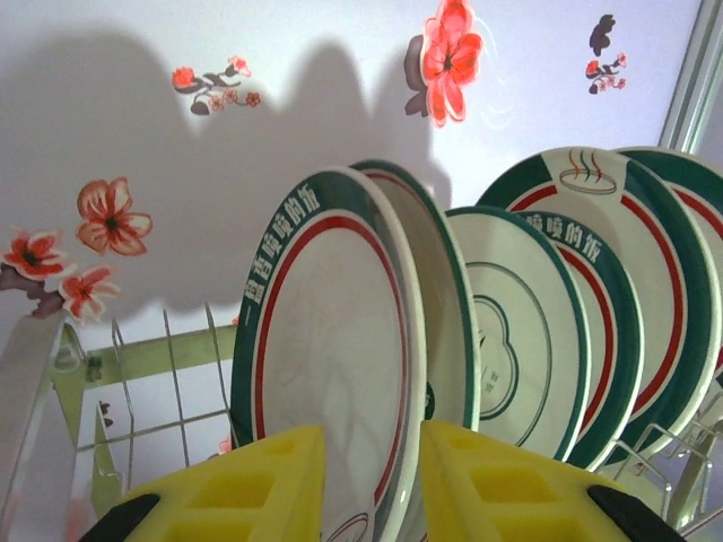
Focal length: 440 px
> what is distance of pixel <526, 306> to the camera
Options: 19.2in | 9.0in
9.0in
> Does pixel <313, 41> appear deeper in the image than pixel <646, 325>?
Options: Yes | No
Yes
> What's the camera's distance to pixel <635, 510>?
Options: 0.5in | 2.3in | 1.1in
2.3in
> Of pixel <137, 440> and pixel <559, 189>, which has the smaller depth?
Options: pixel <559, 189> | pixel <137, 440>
pixel <559, 189>
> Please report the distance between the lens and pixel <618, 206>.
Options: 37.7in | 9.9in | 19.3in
9.9in
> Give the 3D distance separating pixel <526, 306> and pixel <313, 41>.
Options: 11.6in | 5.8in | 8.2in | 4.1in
11.6in
